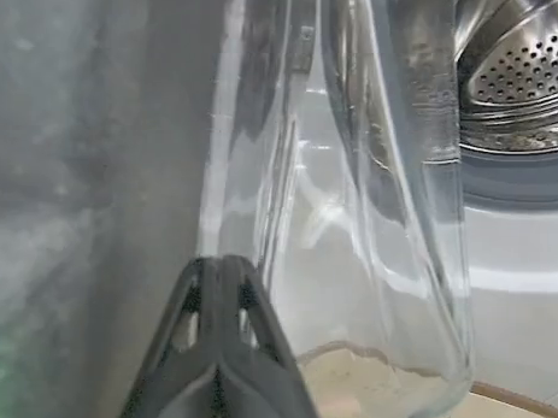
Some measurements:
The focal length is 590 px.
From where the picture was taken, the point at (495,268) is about 58 centimetres away.
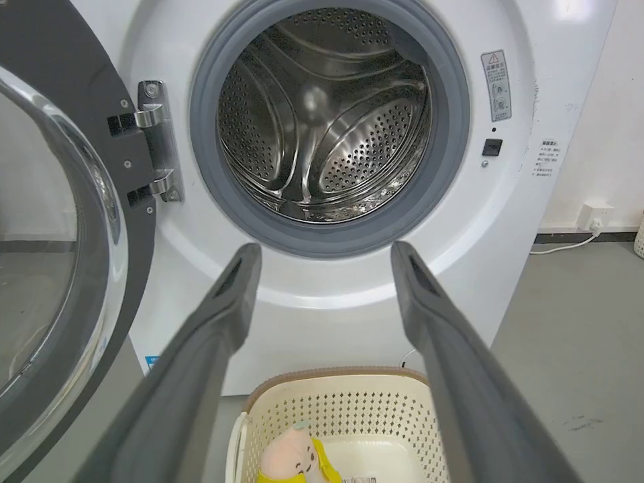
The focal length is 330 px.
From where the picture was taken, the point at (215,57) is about 34 centimetres away.
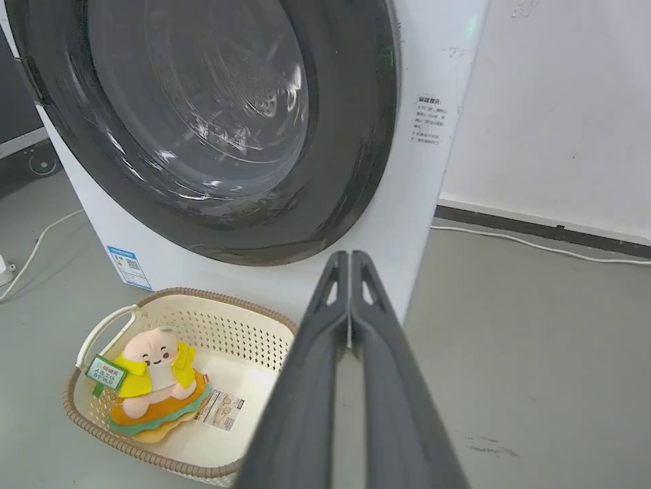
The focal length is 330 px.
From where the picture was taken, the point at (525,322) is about 72 centimetres away.
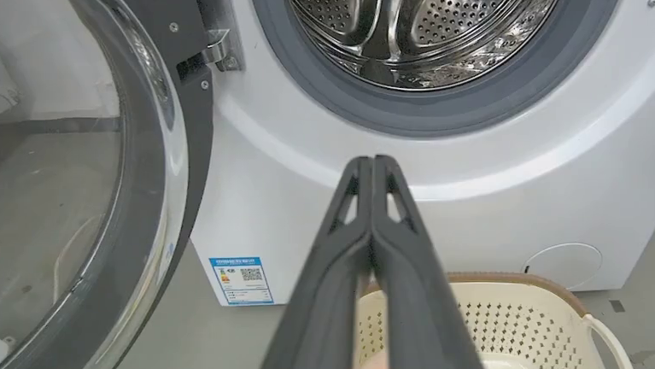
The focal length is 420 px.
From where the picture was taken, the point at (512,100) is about 42 centimetres away.
